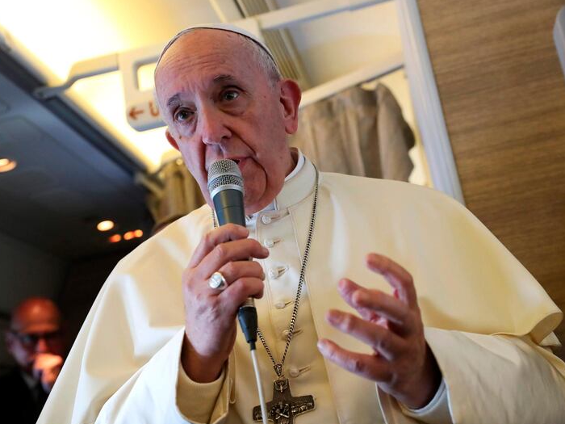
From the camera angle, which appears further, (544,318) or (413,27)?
(413,27)

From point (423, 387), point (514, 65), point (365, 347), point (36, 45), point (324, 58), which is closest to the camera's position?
point (423, 387)

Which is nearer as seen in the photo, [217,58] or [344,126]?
[217,58]

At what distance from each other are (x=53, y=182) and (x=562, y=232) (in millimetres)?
2945

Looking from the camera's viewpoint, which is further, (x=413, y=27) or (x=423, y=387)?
(x=413, y=27)

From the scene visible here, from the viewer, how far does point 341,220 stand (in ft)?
5.03

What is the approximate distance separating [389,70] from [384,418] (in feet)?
7.88

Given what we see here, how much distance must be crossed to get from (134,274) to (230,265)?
2.11ft

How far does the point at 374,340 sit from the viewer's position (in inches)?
35.6

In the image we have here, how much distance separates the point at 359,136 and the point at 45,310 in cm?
219

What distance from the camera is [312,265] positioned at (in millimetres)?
1440

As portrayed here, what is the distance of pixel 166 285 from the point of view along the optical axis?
1502 millimetres

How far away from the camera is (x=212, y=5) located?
339cm

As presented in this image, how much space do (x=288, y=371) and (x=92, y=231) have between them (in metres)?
3.19

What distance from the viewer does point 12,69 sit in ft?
9.28

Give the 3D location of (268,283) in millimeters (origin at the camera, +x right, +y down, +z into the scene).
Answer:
(-33, 166, 1419)

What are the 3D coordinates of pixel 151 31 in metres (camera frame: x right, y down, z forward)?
(-0.76, -1.05, 3.54)

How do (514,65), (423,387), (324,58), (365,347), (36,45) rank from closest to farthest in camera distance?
(423,387)
(365,347)
(514,65)
(36,45)
(324,58)

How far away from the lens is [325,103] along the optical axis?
126 inches

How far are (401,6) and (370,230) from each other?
1052mm

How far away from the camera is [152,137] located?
4142mm

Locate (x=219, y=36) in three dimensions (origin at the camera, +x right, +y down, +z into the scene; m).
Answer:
(-0.16, -0.43, 1.52)

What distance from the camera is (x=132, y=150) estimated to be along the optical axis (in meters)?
3.90
